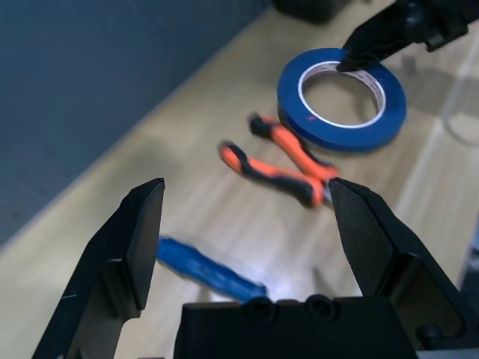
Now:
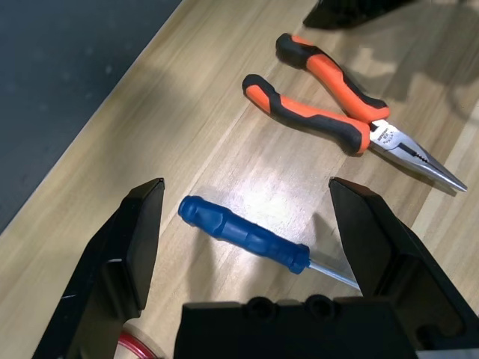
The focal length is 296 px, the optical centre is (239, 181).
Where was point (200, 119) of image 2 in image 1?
[181, 175]
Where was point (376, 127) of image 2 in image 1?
[327, 186]
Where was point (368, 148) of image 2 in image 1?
[322, 201]
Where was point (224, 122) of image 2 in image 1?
[201, 178]
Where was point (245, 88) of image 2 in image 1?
[220, 151]
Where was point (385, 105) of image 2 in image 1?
[335, 167]
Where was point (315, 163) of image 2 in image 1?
[276, 214]
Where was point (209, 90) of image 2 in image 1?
[192, 153]
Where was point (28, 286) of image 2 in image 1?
out of view
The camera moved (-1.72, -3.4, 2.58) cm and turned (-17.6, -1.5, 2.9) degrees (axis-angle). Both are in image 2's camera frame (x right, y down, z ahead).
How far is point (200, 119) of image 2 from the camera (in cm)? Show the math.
Match in image 1: (181, 175)
Lens distortion: small
With the camera's turn undone = (181, 175) rotated by (17.6, 1.5, -2.9) degrees = (184, 84)
Shift in y = 84 - 119 = -35 px
Pixels from centre = 84 - 181 = -97 px
Depth = (focal length × move down - pixels from centre × move ahead) / shift = (296 × (-3.4) - (-97) × 2.58) / (-35) = (-1006.4 - (-250.26)) / (-35) = -756.14 / (-35) = 21.6 cm
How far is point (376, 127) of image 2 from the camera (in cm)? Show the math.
Match in image 1: (327, 186)
Lens distortion: small
With the camera's turn undone = (327, 186) rotated by (17.6, 1.5, -2.9) degrees = (338, 87)
Shift in y = 87 - 127 = -40 px
Pixels from centre = 87 - 181 = -94 px
Depth = (focal length × move down - pixels from centre × move ahead) / shift = (296 × (-3.4) - (-94) × 2.58) / (-40) = (-1006.4 - (-242.52)) / (-40) = -763.88 / (-40) = 19.1 cm
